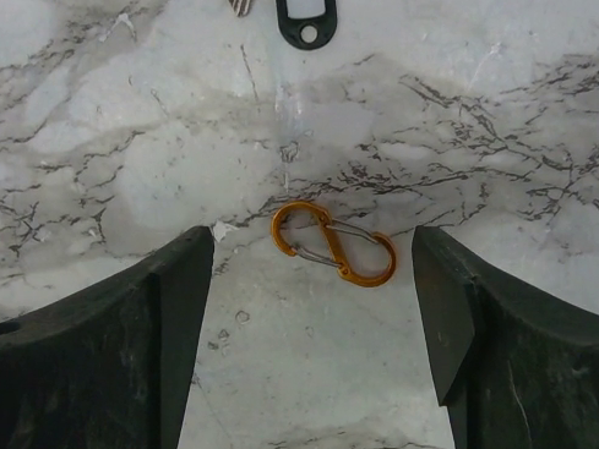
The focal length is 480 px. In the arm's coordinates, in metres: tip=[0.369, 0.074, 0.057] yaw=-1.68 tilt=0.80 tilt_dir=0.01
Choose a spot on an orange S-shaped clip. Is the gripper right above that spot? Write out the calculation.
Orange S-shaped clip: at (330, 228)
Going straight down, the gripper lands at: (327, 213)
Gap right in the picture ≈ 0.001 m
Gap up in the picture ≈ -0.006 m
Picture right, in the arm's axes = (cos(yaw), sin(yaw)) = (cos(-1.68), sin(-1.68)) = (-0.109, -0.994)
Picture up, in the arm's axes = (-sin(yaw), cos(yaw)) = (0.994, -0.109)
Move = gap right × picture right + gap up × picture up = 0.001 × (-0.109, -0.994) + (-0.006) × (0.994, -0.109) = (-0.006, 0.000) m
Goal = tip + move = (0.369, 0.074) + (-0.006, 0.000) = (0.363, 0.074) m
Length of the move = √((-0.006)² + 0.000²) = 0.006 m
Lined up (within 0.02 m)? 0.006 < 0.02, so yes
